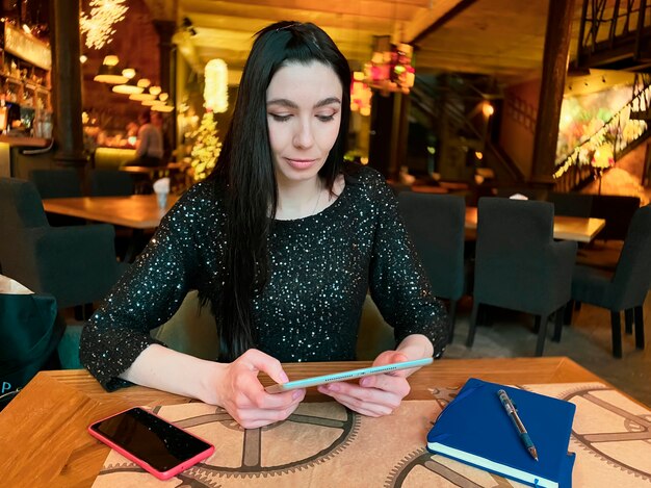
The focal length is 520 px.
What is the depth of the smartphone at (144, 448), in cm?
75.3
